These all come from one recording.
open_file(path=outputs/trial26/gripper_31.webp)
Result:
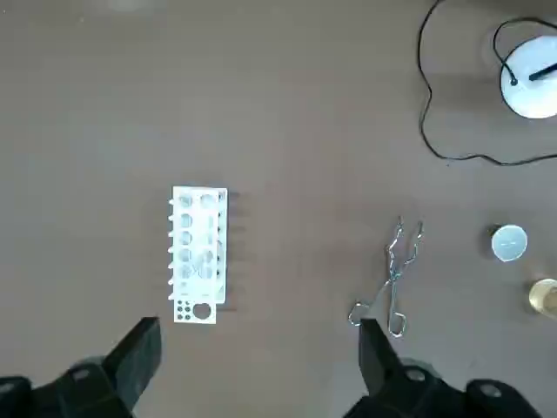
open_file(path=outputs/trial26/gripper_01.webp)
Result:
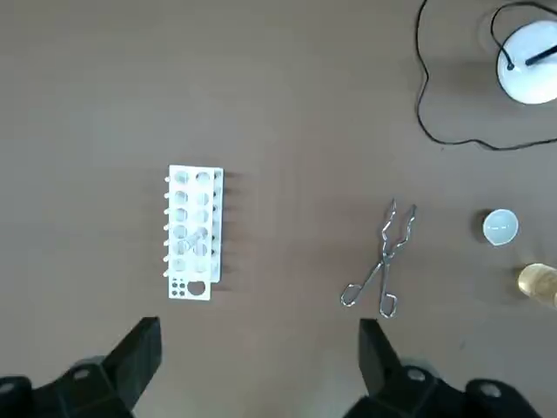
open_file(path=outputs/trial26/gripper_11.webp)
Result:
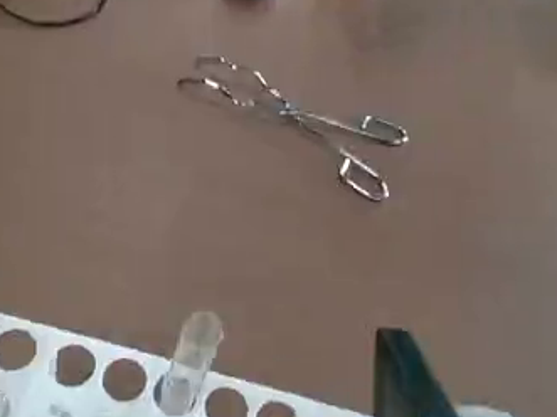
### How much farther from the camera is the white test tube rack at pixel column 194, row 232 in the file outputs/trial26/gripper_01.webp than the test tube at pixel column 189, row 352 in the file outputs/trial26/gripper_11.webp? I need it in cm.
24.1 centimetres.

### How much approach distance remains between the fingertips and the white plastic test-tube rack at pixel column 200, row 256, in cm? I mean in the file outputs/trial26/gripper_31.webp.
About 38.1 centimetres.

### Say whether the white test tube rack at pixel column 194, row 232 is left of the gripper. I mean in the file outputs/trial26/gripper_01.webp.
Yes.

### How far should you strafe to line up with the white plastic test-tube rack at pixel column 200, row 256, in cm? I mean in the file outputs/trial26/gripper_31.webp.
Left 12.8 centimetres.

